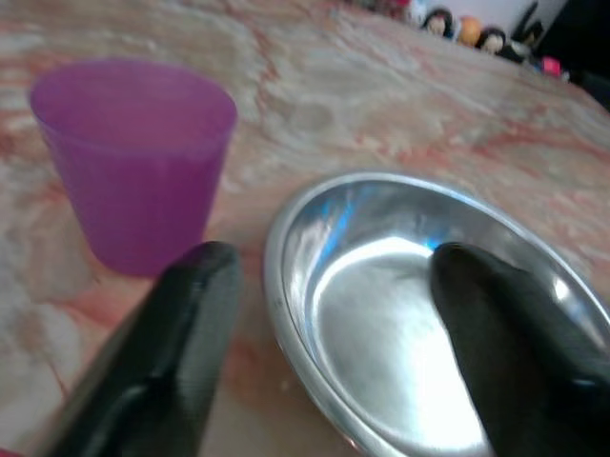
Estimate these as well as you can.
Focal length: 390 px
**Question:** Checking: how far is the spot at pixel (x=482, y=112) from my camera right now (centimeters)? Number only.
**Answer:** 52.2

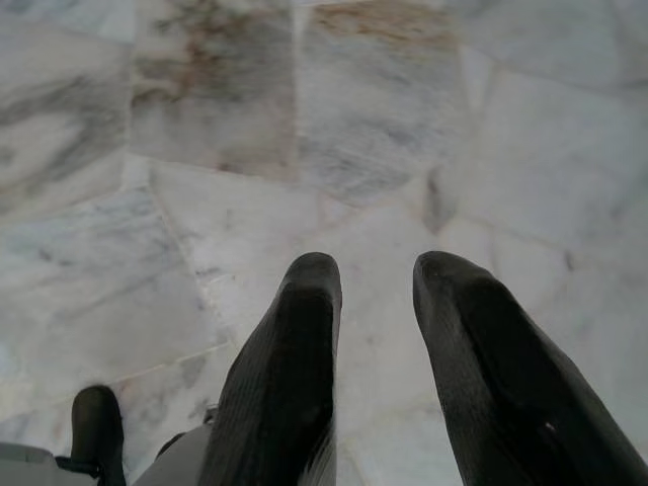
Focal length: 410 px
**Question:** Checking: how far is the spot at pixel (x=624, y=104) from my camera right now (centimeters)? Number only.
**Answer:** 83.4

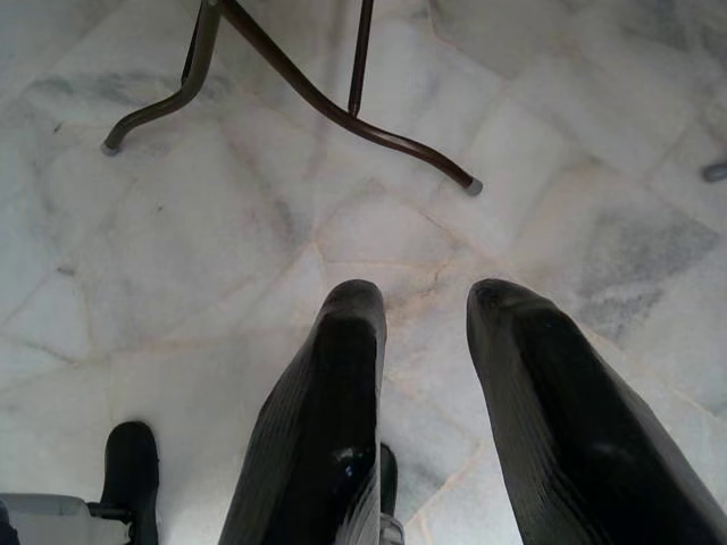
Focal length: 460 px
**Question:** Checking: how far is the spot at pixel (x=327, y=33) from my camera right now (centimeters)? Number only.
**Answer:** 87.3

